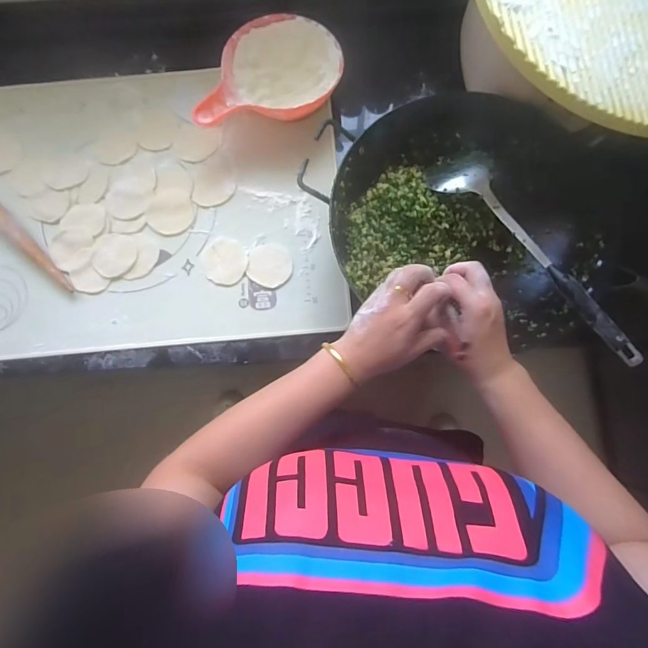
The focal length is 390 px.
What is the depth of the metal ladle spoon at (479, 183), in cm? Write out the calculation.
Opposite edges: (430, 168), (643, 358)
Physical size across the view ≈ 34.7 cm
Size in pixels = √((643 - 430)² + (358 - 168)²) = 285 px
Depth = focal length × physical size / size in pixels = 390 × 34.7 / 285 = 47.5 cm
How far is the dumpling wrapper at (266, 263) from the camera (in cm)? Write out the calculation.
Opposite edges: (246, 269), (293, 269)
Physical size across the view ≈ 6.7 cm
Size in pixels = 293 - 246 = 47 px
Depth = focal length × physical size / size in pixels = 390 × 6.7 / 47 = 55.6 cm
